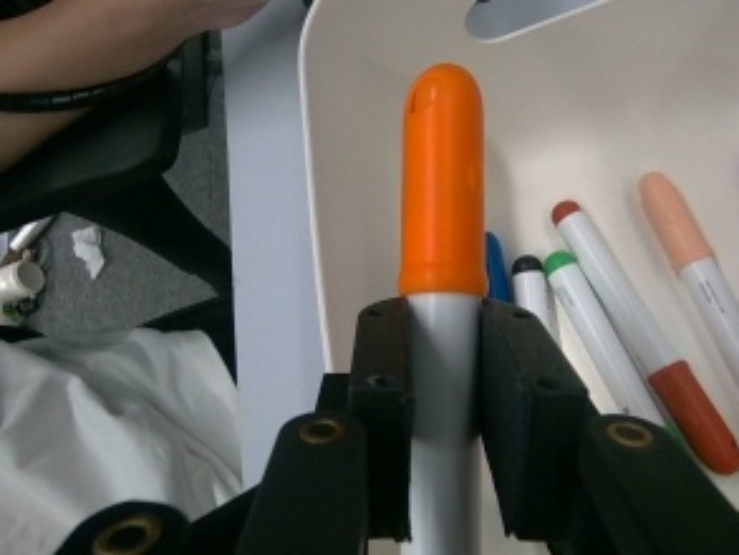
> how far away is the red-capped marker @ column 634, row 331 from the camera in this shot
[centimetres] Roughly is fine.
23 cm.
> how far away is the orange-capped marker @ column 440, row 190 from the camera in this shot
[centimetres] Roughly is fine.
11 cm.
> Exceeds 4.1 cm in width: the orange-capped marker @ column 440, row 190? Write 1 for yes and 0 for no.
0
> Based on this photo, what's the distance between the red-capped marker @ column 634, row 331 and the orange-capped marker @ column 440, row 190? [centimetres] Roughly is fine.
16 cm.
